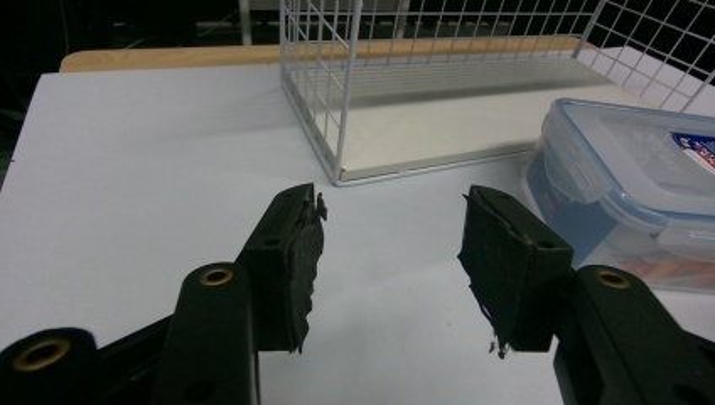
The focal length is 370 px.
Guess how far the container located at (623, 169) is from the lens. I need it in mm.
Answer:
Depth: 215 millimetres.
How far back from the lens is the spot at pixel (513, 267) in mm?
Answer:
It's roughly 80 millimetres from the lens.
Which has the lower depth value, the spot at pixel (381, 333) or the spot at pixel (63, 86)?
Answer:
Should be the spot at pixel (381, 333).
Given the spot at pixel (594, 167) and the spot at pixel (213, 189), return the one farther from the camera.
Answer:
The spot at pixel (213, 189), by depth.
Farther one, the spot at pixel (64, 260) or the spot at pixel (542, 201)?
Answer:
The spot at pixel (542, 201) is further.
